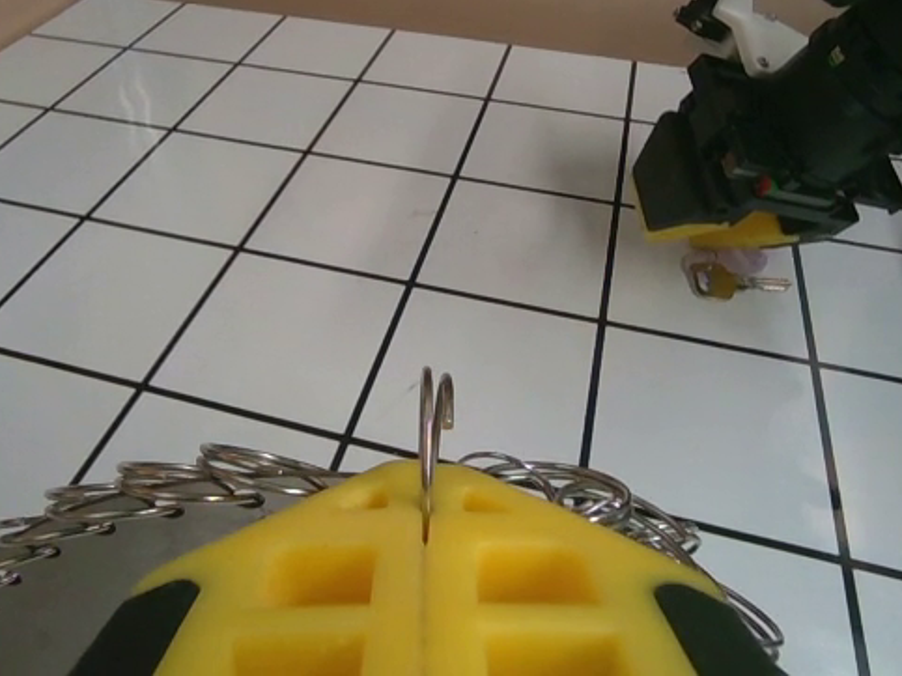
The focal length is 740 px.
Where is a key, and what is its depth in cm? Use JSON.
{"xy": [712, 282], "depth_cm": 38.7}
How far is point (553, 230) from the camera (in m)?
0.425
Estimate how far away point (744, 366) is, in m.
0.348
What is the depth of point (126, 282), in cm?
39.2
